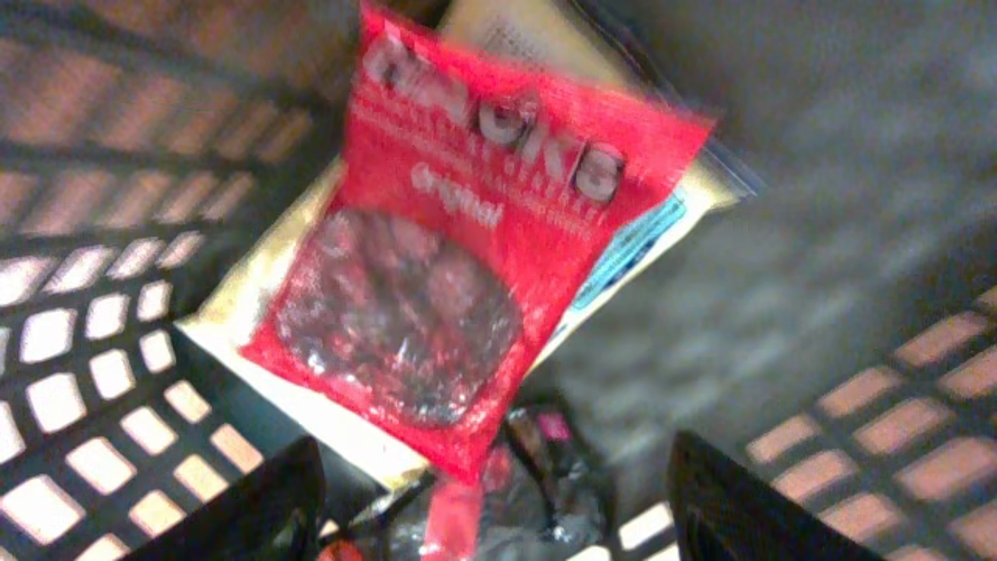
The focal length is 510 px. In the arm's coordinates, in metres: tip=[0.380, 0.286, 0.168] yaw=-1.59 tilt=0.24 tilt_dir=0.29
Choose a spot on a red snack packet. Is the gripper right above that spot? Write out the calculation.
Red snack packet: pixel (466, 267)
Going straight down, the gripper lands at: (515, 324)
Error right in the picture ≈ -0.016 m
Error up in the picture ≈ 0.020 m
Picture right, in the arm's axes = (cos(yaw), sin(yaw)) = (cos(-1.59), sin(-1.59)) = (-0.019, -1.000)
Picture up, in the arm's axes = (-sin(yaw), cos(yaw)) = (1.000, -0.019)
Move = error right * picture right + error up * picture up = -0.016 * (-0.019, -1.000) + 0.020 * (1.000, -0.019) = (0.020, 0.016) m
Target = tip + move = (0.380, 0.286) + (0.020, 0.016) = (0.400, 0.302) m
Length of the move = sqrt(0.020^2 + 0.016^2) = 0.026 m
Lined up (within 0.02 m)? 0.026 >= 0.02, so no
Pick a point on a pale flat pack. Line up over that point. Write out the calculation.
Pale flat pack: pixel (250, 323)
Going straight down, the gripper lands at: (515, 324)
Error right in the picture ≈ -0.118 m
Error up in the picture ≈ -0.016 m
Picture right, in the arm's axes = (cos(yaw), sin(yaw)) = (cos(-1.59), sin(-1.59)) = (-0.019, -1.000)
Picture up, in the arm's axes = (-sin(yaw), cos(yaw)) = (1.000, -0.019)
Move = error right * picture right + error up * picture up = -0.118 * (-0.019, -1.000) + (-0.016) * (1.000, -0.019) = (-0.014, 0.118) m
Target = tip + move = (0.380, 0.286) + (-0.014, 0.118) = (0.366, 0.404) m
Length of the move = sqrt((-0.014)^2 + 0.118^2) = 0.119 m
Already lined up (within 0.02 m)? 0.119 >= 0.02, so no
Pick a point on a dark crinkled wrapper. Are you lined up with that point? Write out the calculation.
Dark crinkled wrapper: pixel (544, 466)
Going straight down, the gripper lands at: (515, 324)
Error right in the picture ≈ 0.014 m
Error up in the picture ≈ -0.092 m
Picture right, in the arm's axes = (cos(yaw), sin(yaw)) = (cos(-1.59), sin(-1.59)) = (-0.019, -1.000)
Picture up, in the arm's axes = (-sin(yaw), cos(yaw)) = (1.000, -0.019)
Move = error right * picture right + error up * picture up = 0.014 * (-0.019, -1.000) + (-0.092) * (1.000, -0.019) = (-0.092, -0.012) m
Target = tip + move = (0.380, 0.286) + (-0.092, -0.012) = (0.288, 0.274) m
Length of the move = sqrt((-0.092)^2 + (-0.012)^2) = 0.093 m
Lined up (within 0.02 m)? 0.093 >= 0.02, so no
